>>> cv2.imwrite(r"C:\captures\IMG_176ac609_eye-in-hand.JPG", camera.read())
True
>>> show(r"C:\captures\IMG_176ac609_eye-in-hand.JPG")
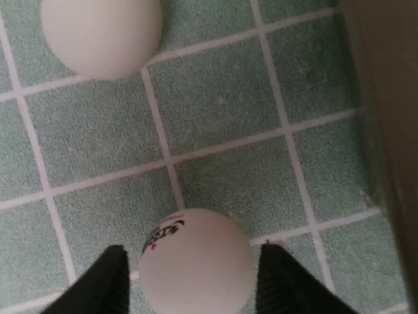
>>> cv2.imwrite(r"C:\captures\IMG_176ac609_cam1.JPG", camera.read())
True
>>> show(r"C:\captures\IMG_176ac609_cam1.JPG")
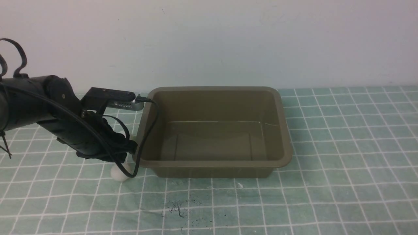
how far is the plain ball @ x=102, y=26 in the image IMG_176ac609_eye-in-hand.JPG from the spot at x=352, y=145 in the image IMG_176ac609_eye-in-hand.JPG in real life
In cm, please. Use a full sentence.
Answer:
As the crow flies, the spot at x=352, y=145 in the image IMG_176ac609_eye-in-hand.JPG to the plain ball @ x=102, y=26 in the image IMG_176ac609_eye-in-hand.JPG is 10.7 cm.
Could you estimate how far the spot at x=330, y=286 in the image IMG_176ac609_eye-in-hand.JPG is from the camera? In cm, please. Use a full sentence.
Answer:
The distance between the lens and the spot at x=330, y=286 in the image IMG_176ac609_eye-in-hand.JPG is 18.1 cm.
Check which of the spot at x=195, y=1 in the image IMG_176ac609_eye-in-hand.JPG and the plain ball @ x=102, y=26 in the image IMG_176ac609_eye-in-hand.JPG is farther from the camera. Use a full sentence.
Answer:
Between the spot at x=195, y=1 in the image IMG_176ac609_eye-in-hand.JPG and the plain ball @ x=102, y=26 in the image IMG_176ac609_eye-in-hand.JPG, the more distant from the lens is the spot at x=195, y=1 in the image IMG_176ac609_eye-in-hand.JPG.
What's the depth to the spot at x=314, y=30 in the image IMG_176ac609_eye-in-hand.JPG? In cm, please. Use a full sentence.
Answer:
The depth of the spot at x=314, y=30 in the image IMG_176ac609_eye-in-hand.JPG is 18.2 cm.
